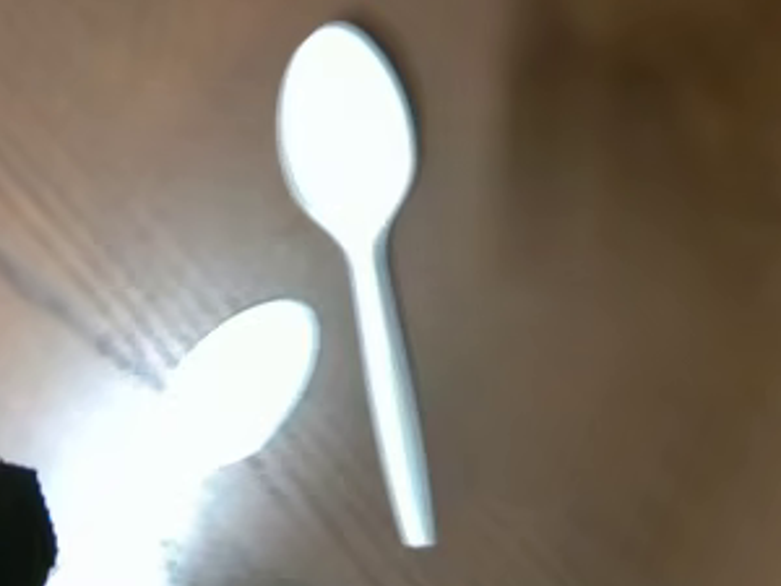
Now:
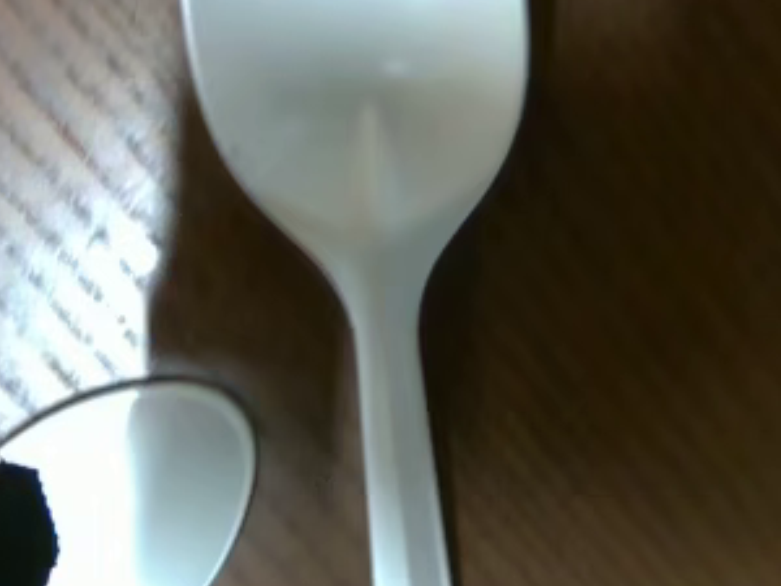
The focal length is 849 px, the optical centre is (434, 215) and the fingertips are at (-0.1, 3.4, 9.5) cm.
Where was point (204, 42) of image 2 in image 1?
[284, 151]
